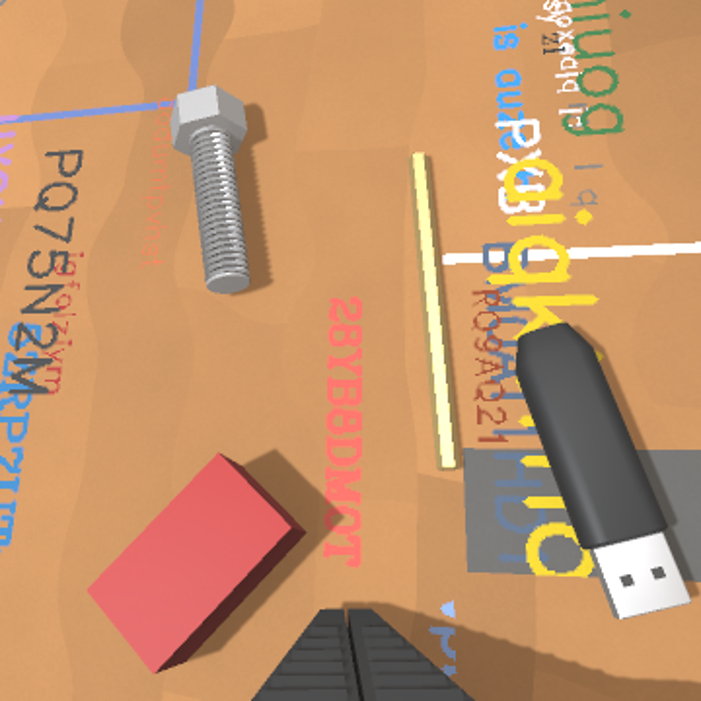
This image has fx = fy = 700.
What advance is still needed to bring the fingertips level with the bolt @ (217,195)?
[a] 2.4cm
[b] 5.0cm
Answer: [b] 5.0cm
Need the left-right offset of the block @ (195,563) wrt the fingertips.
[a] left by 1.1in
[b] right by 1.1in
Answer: [a] left by 1.1in
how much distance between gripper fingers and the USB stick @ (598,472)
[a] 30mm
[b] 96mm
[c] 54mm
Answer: [c] 54mm
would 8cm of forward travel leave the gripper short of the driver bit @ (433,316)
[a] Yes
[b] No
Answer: [b] No
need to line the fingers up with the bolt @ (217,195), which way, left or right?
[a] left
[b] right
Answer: [a] left
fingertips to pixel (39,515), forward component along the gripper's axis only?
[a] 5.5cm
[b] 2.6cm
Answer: [b] 2.6cm
